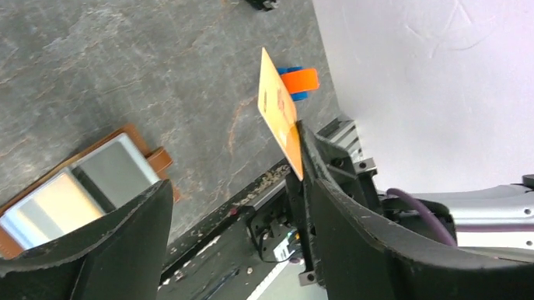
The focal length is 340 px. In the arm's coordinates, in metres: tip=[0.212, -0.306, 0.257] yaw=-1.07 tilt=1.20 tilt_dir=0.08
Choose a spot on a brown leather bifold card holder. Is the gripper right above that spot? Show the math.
Brown leather bifold card holder: pixel (157, 156)
Spot straight below the gripper: (61, 190)
Error right in the picture ≈ 0.083 m
Error up in the picture ≈ 0.035 m
Picture right, in the arm's axes = (cos(yaw), sin(yaw)) = (cos(-1.07), sin(-1.07)) = (0.480, -0.877)
Picture up, in the arm's axes = (-sin(yaw), cos(yaw)) = (0.877, 0.480)
Move = error right × picture right + error up × picture up = 0.083 × (0.480, -0.877) + 0.035 × (0.877, 0.480) = (0.071, -0.056) m
New position = tip + move = (0.212, -0.306) + (0.071, -0.056) = (0.283, -0.362) m
Length of the move = √(0.071² + (-0.056)²) = 0.090 m
Lined up (within 0.02 m)? 0.090 ≥ 0.02, so no
